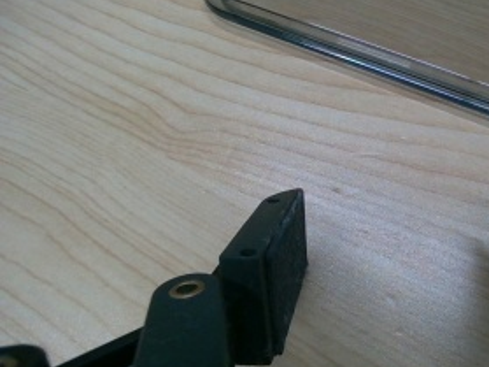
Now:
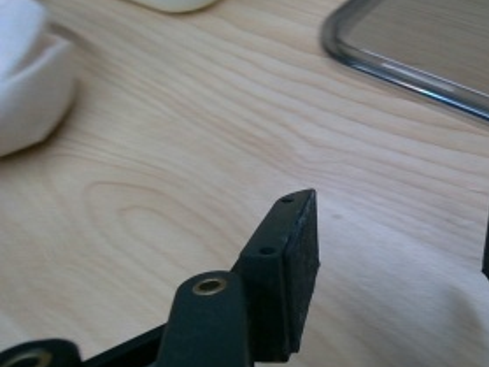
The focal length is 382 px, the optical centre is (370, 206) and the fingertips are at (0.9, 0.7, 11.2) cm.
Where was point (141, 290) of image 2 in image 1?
out of view
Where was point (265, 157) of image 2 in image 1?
[128, 128]
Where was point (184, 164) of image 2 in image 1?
[30, 140]
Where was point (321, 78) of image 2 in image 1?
[203, 36]
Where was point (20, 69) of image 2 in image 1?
out of view
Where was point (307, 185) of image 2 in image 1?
[176, 158]
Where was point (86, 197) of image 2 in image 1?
out of view
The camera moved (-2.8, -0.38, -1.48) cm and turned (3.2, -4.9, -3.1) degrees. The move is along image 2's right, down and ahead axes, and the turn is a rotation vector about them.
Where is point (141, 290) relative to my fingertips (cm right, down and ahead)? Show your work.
Match in image 1: out of view, so can't triangulate
Estimated depth ≈ 12.4 cm
Right of the camera = (x - centre x) · depth / focal length = (141 - 370) · 12.4 / 382 = -7.4 cm
Down from the camera = (y - centre y) · depth / focal length = (290 - 206) · 12.4 / 382 = 2.7 cm
Offset = (right, down, depth) - fingertips = (-7.4, 2.7, 12.4) - (0.9, 0.7, 11.2) = (-8.3, 2.0, 1.2) cm
Between the fingers? no
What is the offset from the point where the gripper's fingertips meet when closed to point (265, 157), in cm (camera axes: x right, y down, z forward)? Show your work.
Match in image 1: (128, 128)
Lens distortion: small
Corrected for the turn = (128, 128) rotated by (-3.2, 4.9, 3.1) degrees = (177, 142)
Shift in x = 177 - 265 = -88 px
Pixels from centre = 177 - 370 = -193 px
Depth = (focal length · move right - pixels from centre · move ahead) / shift = (382 · (-2.8) - (-193) · (-1.48)) / (-88) = (-1069.6 - 285.64) / (-88) = -1355.24 / (-88) = 15.4 cm
Right of the camera = (x - centre x) · depth / focal length = (265 - 370) · 15.4 / 382 = -4.2 cm
Down from the camera = (y - centre y) · depth / focal length = (157 - 206) · 15.4 / 382 = -2.0 cm
Offset = (right, down, depth) - fingertips = (-4.2, -2.0, 15.4) - (0.9, 0.7, 11.2) = (-5.1, -2.7, 4.2) cm
Between the fingers? no
